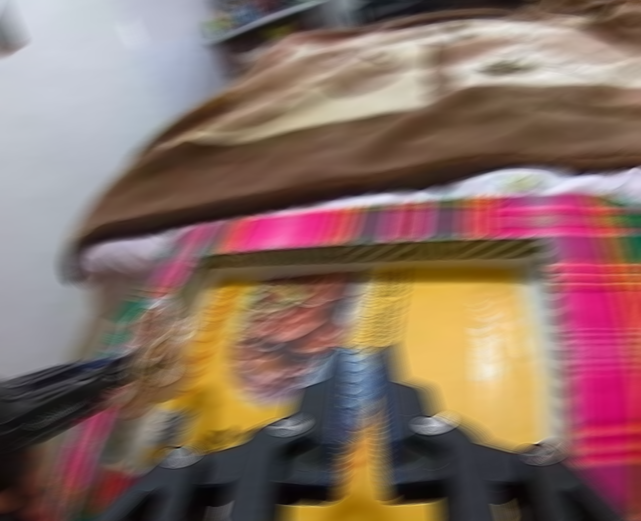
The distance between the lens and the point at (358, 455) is 0.20 meters.
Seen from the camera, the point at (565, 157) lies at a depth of 0.40 meters.
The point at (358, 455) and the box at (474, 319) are 0.13 meters apart.
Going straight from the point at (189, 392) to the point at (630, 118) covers 0.79 meters.
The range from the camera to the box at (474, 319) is 0.24 meters.
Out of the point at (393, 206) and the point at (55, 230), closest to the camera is the point at (393, 206).
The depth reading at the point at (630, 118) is 0.42 meters.
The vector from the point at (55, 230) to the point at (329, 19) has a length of 2.05 meters.
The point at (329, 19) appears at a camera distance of 1.99 meters.
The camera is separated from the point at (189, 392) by 0.28 meters.
